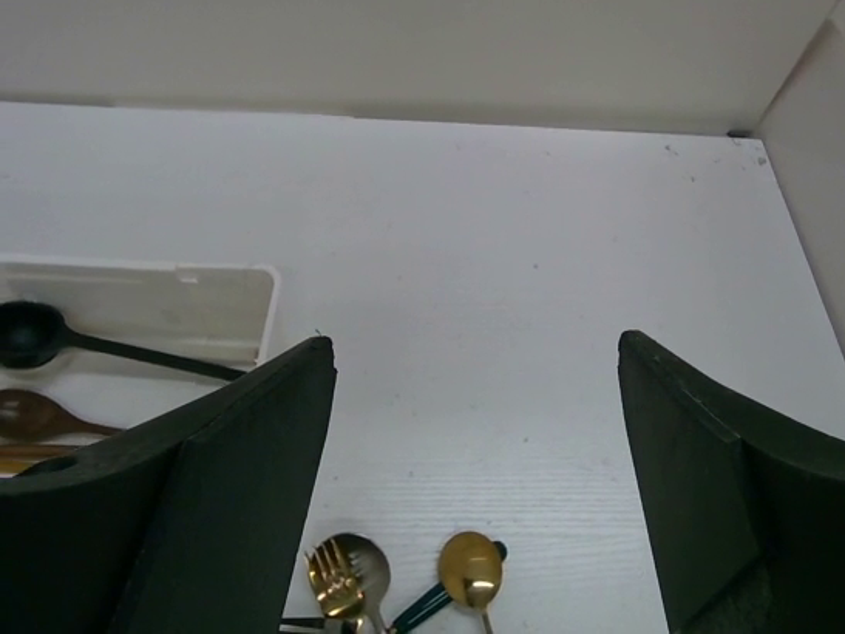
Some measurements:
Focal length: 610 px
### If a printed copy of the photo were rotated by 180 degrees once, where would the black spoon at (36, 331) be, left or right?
right

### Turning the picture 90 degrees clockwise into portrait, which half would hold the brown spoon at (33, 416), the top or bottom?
top

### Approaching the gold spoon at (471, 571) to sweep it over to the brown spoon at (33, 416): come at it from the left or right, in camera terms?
right

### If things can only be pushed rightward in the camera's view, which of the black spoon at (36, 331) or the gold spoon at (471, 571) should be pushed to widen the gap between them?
the gold spoon

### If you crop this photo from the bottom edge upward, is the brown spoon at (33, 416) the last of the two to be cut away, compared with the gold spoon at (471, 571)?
yes

